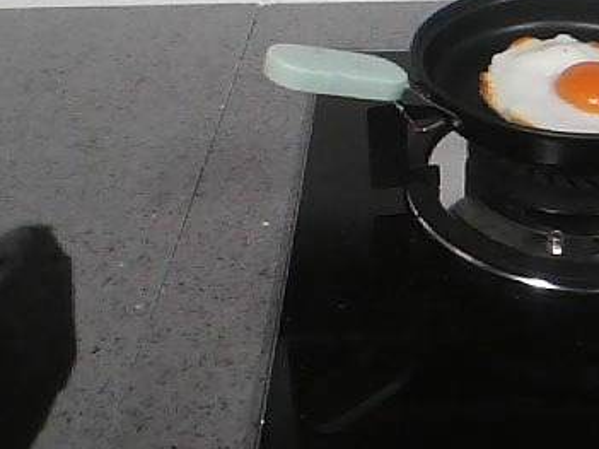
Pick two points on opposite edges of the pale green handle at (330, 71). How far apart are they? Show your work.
Actual size ~ 6.2 cm
Endpoints: (265, 64), (408, 81)
Size in the image = sqrt((408 - 265)**2 + (81 - 64)**2) = 144 px
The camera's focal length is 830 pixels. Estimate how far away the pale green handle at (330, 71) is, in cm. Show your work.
Depth = focal length * actual size / size in the image = 830 * 6.2 / 144 = 35.7 cm
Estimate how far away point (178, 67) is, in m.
0.609
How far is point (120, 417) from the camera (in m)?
0.343
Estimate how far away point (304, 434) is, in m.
0.330
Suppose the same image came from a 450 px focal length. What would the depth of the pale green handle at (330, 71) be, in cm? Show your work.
Depth = focal length * actual size / size in the image = 450 * 6.2 / 144 = 19.4 cm
